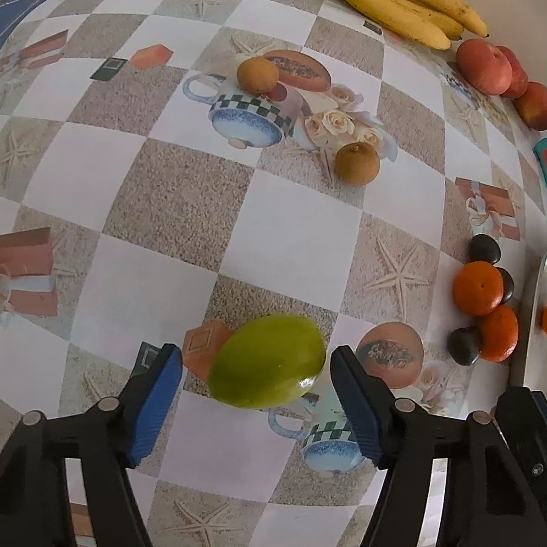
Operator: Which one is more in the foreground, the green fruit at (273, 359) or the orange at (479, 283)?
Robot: The green fruit sits closer.
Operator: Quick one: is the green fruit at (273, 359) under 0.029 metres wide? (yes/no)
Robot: no
